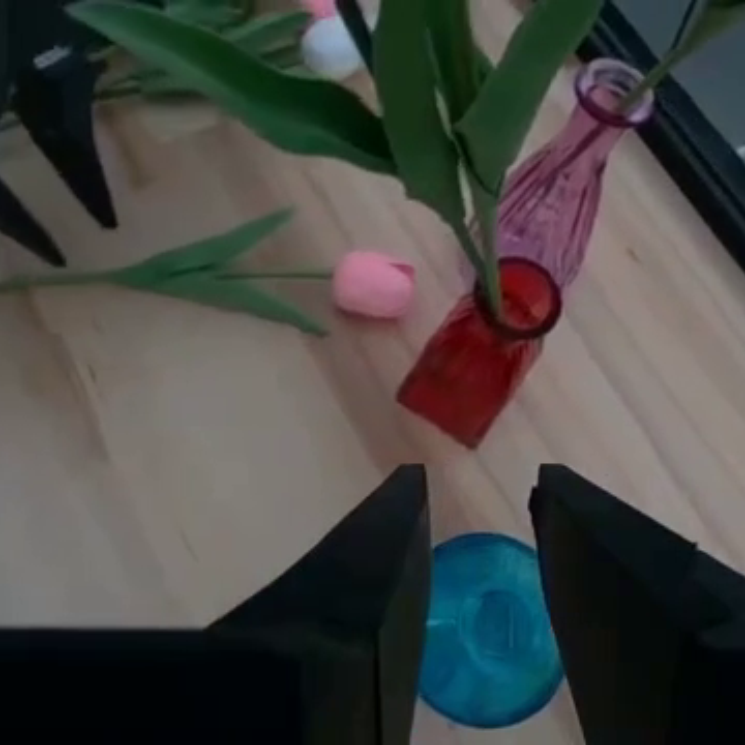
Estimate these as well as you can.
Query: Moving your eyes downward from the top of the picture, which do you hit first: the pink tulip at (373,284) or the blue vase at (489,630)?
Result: the pink tulip
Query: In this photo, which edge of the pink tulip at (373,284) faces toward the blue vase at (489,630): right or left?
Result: right
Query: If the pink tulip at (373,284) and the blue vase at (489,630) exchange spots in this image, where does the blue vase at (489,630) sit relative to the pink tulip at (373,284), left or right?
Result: left
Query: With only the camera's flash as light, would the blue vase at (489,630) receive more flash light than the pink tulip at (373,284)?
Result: yes
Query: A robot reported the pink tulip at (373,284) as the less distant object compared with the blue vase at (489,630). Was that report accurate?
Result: no
